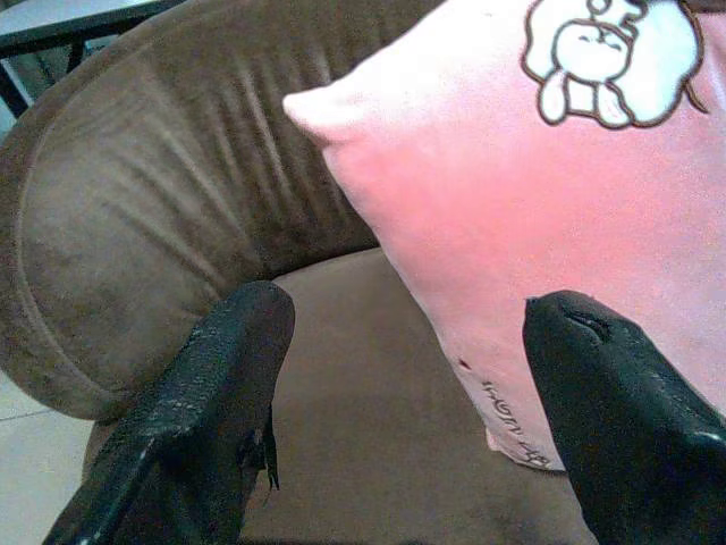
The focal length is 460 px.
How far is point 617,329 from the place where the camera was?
7.8 cm

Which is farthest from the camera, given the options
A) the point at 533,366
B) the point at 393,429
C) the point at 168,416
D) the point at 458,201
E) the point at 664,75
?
the point at 393,429

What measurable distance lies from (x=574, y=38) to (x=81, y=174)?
51.6 cm

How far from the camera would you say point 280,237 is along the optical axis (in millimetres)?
682

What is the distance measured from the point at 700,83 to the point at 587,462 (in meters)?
0.236

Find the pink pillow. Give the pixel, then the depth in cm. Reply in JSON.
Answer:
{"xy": [546, 217], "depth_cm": 26.9}

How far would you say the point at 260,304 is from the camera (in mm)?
86

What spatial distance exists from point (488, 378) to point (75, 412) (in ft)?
1.553

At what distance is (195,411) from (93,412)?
0.581 meters

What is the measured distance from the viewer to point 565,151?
0.833ft

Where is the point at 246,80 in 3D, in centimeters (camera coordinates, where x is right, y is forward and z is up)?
(-16.2, 60.4, 25.4)

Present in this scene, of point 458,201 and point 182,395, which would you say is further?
point 458,201

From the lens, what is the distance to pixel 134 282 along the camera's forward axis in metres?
0.542

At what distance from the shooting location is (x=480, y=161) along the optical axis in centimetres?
27.3

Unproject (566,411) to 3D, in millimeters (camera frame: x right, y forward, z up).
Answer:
(35, 82, -25)

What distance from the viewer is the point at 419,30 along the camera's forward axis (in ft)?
0.990

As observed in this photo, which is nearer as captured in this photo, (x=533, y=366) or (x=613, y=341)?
(x=613, y=341)

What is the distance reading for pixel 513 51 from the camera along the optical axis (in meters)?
0.257
